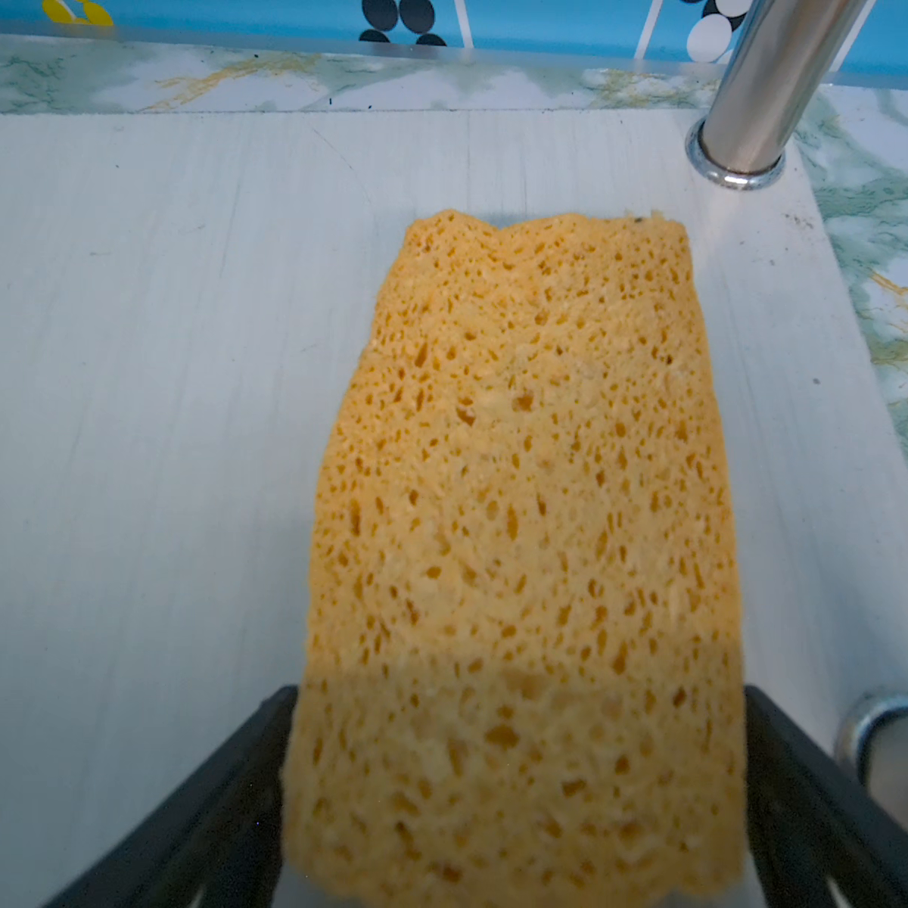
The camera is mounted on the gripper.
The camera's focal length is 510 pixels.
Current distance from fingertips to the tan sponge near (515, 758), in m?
0.025 meters.
